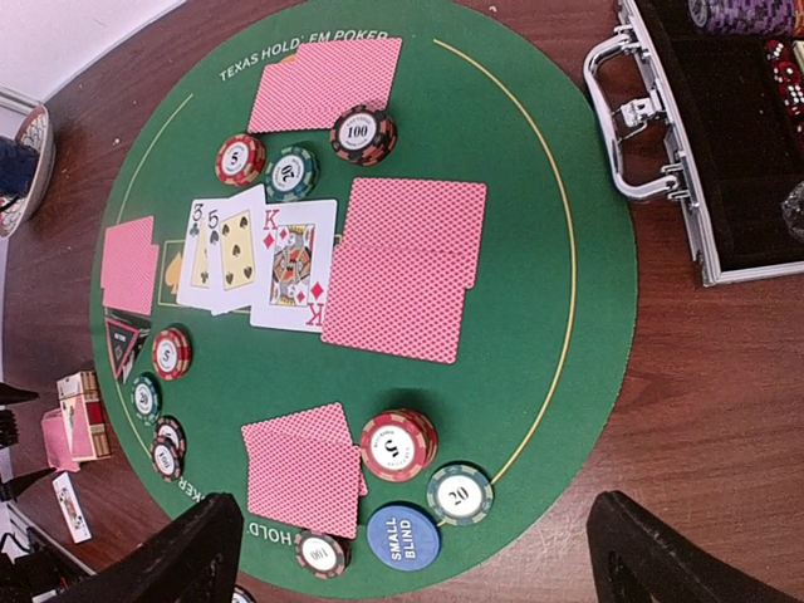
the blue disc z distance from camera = 23.9cm.
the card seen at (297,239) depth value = 28.2cm.
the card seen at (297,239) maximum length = 8.8cm.
